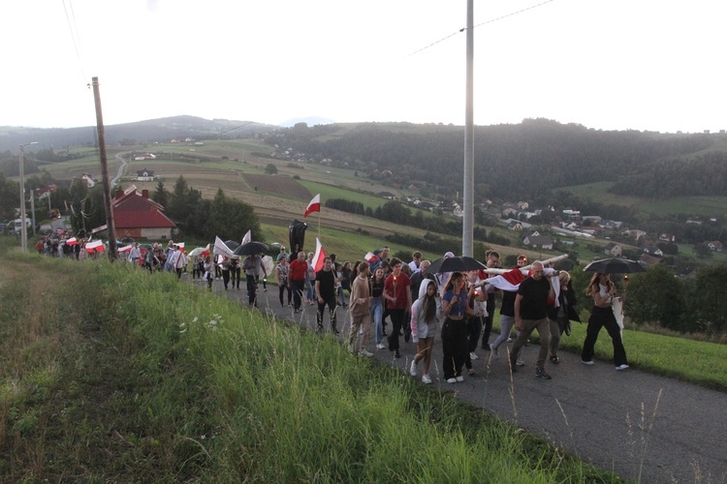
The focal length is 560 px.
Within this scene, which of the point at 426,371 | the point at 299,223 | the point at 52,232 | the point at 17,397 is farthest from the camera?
the point at 52,232

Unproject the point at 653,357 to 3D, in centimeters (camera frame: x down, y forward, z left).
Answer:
(201, 964, -503)

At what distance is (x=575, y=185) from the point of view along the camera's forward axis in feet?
254

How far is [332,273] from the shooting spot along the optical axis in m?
12.1

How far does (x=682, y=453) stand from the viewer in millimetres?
5680

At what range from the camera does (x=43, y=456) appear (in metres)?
5.12

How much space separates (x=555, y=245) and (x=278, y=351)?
1732 inches

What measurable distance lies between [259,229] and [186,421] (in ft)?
175

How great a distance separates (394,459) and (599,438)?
125 inches

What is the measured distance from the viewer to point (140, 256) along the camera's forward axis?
2552cm

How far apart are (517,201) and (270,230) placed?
1139 inches

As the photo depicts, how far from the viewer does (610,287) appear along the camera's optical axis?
928 centimetres

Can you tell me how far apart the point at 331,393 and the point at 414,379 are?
3187 mm

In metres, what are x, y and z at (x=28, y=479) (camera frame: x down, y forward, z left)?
(2.05, 4.79, 2.89)

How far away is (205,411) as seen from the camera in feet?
20.3

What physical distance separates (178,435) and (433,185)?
235 ft

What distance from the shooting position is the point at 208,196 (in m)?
70.9

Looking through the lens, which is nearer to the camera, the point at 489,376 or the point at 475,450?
the point at 475,450

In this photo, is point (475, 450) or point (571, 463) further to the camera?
point (571, 463)

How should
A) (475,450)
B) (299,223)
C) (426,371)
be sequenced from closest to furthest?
(475,450), (426,371), (299,223)

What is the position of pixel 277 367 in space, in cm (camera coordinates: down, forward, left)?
(136, 604, 93)

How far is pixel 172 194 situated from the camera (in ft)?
237

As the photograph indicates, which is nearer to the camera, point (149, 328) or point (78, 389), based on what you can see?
point (78, 389)
